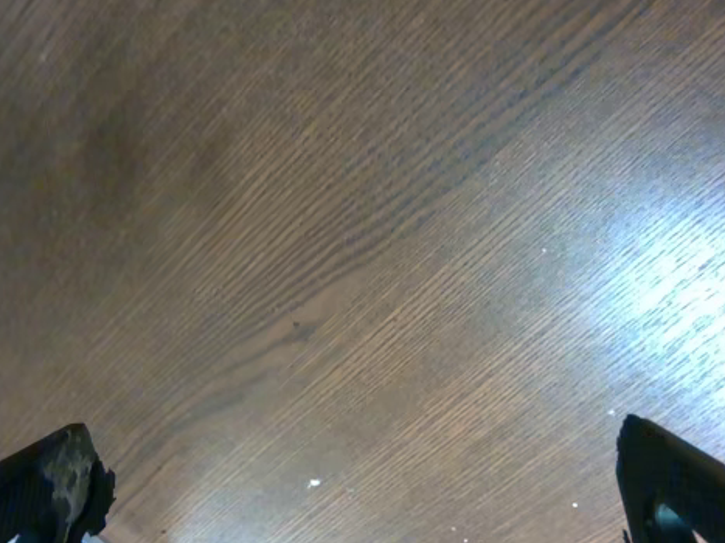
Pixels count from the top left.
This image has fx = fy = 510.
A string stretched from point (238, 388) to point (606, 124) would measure 8 in.
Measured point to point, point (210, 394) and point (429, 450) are 4 in apart.
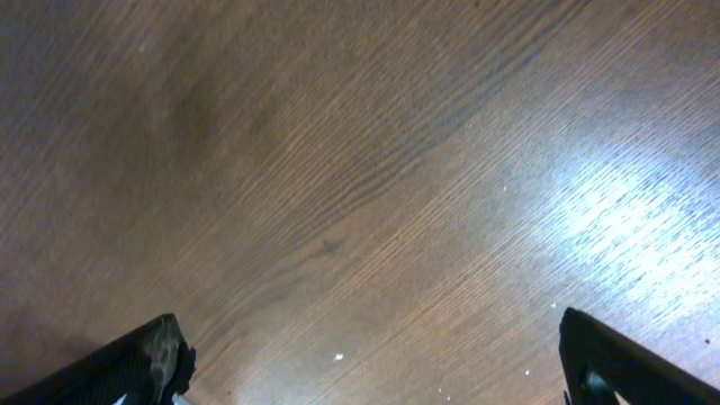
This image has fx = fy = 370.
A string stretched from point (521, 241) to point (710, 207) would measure 4 in.
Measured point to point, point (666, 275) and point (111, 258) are 15 in apart.
